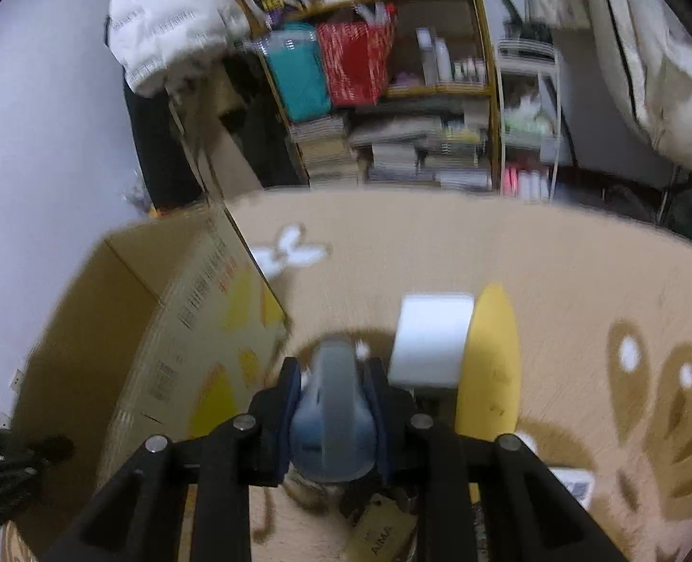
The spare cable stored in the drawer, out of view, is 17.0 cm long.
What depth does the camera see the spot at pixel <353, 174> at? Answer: 98.6 cm
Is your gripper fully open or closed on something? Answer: It is closed on something, with its fingers held partly apart.
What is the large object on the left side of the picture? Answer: An open cardboard box
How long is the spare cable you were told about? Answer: 17.0 cm
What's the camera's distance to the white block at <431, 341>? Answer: 17.0 cm
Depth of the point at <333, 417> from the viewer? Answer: 8.2 cm
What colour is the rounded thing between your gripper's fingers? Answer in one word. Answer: Blue
